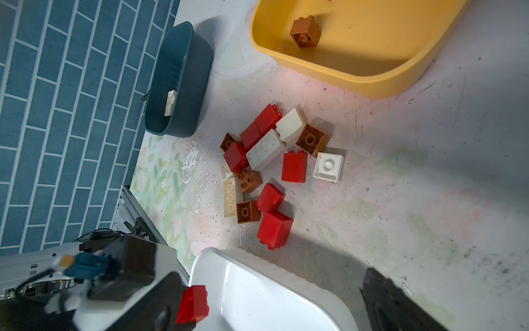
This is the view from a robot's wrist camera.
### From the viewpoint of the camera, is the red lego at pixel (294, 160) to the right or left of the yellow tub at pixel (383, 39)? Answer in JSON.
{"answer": "left"}

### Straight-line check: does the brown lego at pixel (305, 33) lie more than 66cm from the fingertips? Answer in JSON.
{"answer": false}

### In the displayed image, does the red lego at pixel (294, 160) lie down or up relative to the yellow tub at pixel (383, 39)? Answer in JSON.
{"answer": "down"}

